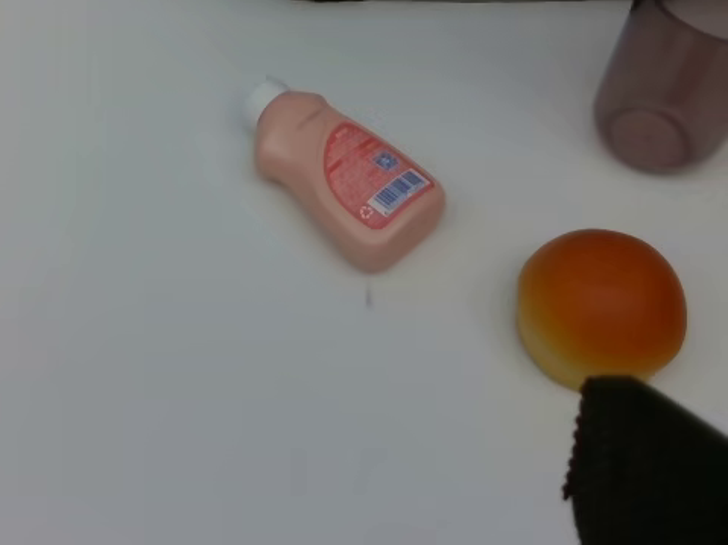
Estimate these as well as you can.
Q1. Is the pink bottle located at x=365, y=192 broader than 20 millimeters? Yes or no?
A1. Yes.

Q2. Going by the image alone, is the bun located at x=601, y=298 on the right or the left of the pink bottle located at x=365, y=192?
A2. right

Q3. To reach the bun located at x=601, y=298 in this image, which way should the pink bottle located at x=365, y=192 go vertically?
A3. down

